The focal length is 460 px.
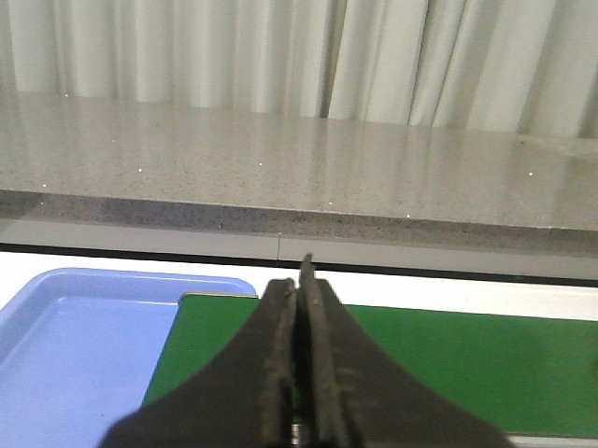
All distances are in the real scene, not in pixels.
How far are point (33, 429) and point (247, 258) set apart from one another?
0.334 m

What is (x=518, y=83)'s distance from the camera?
1.159 m

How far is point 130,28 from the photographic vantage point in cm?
105.8

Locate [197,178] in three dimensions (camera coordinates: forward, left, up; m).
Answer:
(0.695, 0.155, 0.037)

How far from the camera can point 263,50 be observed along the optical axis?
1110 mm

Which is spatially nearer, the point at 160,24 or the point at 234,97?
the point at 160,24

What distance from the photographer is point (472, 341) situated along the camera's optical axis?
43.8 centimetres

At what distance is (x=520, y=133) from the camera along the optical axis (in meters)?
1.197

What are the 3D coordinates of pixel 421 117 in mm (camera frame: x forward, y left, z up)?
(1192, -317, 224)

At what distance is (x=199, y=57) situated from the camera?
109.8 centimetres

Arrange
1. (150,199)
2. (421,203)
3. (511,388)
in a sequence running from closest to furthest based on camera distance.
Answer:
1. (511,388)
2. (150,199)
3. (421,203)

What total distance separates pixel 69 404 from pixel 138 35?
883 millimetres

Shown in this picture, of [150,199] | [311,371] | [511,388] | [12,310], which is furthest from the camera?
[150,199]

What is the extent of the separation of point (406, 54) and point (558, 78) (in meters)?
0.404

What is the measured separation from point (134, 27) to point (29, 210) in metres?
0.609

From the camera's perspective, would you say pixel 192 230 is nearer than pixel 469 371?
No

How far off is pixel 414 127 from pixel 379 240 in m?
0.597

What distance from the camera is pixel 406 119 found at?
119.2 centimetres

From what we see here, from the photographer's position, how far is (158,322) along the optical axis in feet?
1.711

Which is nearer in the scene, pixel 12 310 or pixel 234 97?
pixel 12 310

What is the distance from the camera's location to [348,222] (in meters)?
0.629

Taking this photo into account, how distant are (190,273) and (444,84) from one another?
0.837m

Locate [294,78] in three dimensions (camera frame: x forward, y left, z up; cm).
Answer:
(114.6, 1.3, 31.1)
